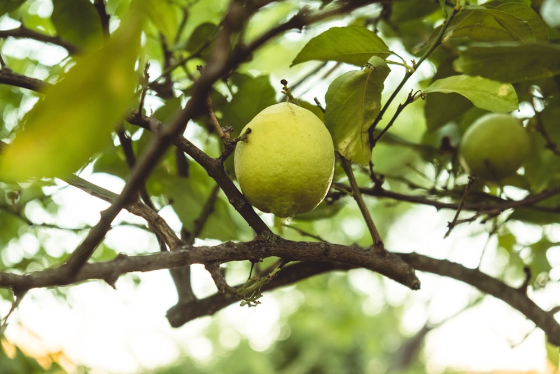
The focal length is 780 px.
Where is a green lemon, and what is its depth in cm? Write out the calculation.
Position in the image: (285, 161)
Opposite edges: (281, 216), (288, 102)
Span in pixels = √((288 - 281)² + (216 - 102)²) = 114 px
Physical span ≈ 7.0 cm
Distance = focal length · physical span / span in pixels = 780 · 7.0 / 114 = 47.9 cm
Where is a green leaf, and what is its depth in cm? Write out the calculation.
Position in the image: (355, 109)
Opposite edges: (345, 157), (373, 58)
Span in pixels = √((373 - 345)² + (157 - 58)²) = 103 px
Physical span ≈ 6.8 cm
Distance = focal length · physical span / span in pixels = 780 · 6.8 / 103 = 51.5 cm
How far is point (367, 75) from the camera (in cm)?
50.5
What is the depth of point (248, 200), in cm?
49.8
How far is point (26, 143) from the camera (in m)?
0.33
